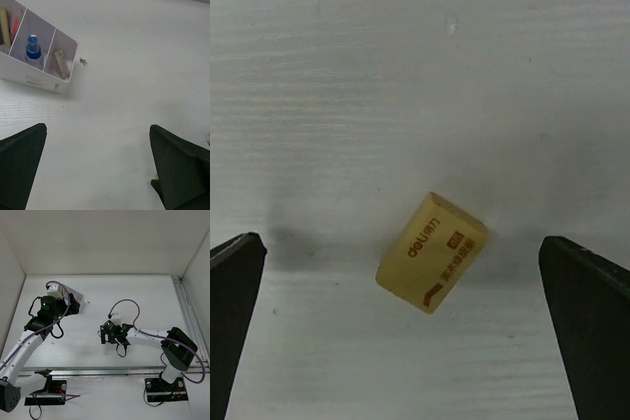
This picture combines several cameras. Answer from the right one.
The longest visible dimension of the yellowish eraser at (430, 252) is 34 mm.
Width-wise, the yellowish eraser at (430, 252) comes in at 23 mm.
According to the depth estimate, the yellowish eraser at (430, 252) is 145 mm from the camera.
